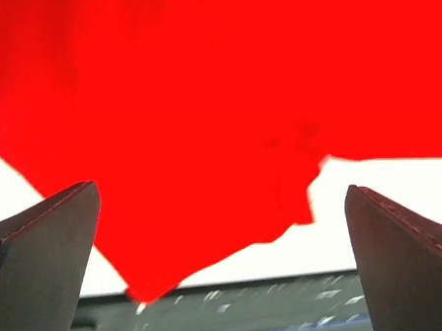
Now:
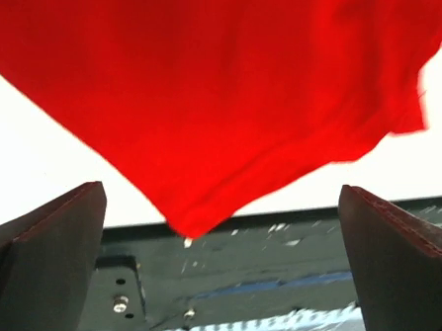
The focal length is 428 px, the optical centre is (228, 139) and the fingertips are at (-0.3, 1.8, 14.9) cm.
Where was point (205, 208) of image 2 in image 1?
[159, 273]
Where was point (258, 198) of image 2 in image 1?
[199, 271]
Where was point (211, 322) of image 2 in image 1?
out of view
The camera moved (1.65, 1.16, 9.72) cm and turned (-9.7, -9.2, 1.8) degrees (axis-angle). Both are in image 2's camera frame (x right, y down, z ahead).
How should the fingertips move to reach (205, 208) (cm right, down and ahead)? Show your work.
Same point in image 1: (159, 273)
Lens distortion: small
Without the rotation = (159, 273) rotated by (9.7, 9.2, -1.8) degrees = (233, 196)
Parallax in x = 233 - 205 = 28 px
Pixels from centre = 233 - 228 = 5 px
Depth = (focal length * move right - pixels from centre * move ahead) / parallax = (428 * 1.65 - 5 * 9.72) / 28 = (706.2 - 48.6) / 28 = 657.6 / 28 = 23.5 cm
Right of the camera = (x - centre x) * depth / focal length = (205 - 228) * 23.5 / 428 = -1.3 cm
Down from the camera = (y - centre y) * depth / focal length = (208 - 139) * 23.5 / 428 = 3.8 cm
Offset = (right, down, depth) - fingertips = (-1.3, 3.8, 23.5) - (-0.3, 1.8, 14.9) = (-1.0, 2.0, 8.6) cm
Is that point where the fingertips would close? no
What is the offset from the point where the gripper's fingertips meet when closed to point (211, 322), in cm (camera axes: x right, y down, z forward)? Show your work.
Same point in image 1: out of view, so can't triangulate
Depth ~ 31.8 cm
Right of the camera = (x - centre x) * depth / focal length = (211 - 228) * 31.8 / 428 = -1.3 cm
Down from the camera = (y - centre y) * depth / focal length = (322 - 139) * 31.8 / 428 = 13.6 cm
Offset = (right, down, depth) - fingertips = (-1.3, 13.6, 31.8) - (-0.3, 1.8, 14.9) = (-1.0, 11.8, 16.9) cm
Is that point where the fingertips would close? no
